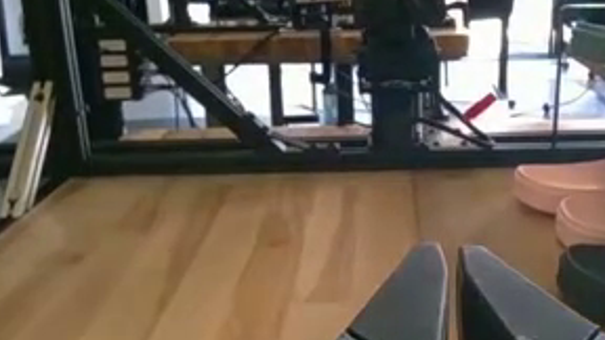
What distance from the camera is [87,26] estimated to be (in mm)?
774

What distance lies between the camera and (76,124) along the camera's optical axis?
2.505 ft

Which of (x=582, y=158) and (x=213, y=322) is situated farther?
(x=582, y=158)

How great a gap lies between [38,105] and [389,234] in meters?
0.391

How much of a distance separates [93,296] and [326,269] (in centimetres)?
17.1

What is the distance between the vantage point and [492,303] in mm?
82

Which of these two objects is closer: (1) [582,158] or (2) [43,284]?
(2) [43,284]

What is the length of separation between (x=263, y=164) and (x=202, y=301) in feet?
0.902

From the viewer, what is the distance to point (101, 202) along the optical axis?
71.7cm

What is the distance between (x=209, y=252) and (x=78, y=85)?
0.930ft

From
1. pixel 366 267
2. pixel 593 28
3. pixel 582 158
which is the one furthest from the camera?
pixel 582 158

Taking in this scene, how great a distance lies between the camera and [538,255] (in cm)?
53.1

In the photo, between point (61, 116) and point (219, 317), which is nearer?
point (219, 317)

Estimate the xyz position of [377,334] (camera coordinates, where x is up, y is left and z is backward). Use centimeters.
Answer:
(-1.8, -0.8, -7.3)

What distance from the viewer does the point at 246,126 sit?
746 millimetres

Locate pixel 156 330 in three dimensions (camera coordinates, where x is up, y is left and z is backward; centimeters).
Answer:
(-10.7, 9.5, -47.6)

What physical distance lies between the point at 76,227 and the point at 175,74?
18.6cm

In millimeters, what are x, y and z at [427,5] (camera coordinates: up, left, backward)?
(139, -106, -565)

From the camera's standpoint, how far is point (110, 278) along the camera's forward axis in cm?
55.2

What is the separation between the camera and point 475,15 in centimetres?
56.1

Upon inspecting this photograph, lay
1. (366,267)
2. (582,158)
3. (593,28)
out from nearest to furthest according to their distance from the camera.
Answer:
(593,28)
(366,267)
(582,158)

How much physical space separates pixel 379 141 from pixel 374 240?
0.617ft

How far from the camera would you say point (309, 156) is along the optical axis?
75.5 centimetres
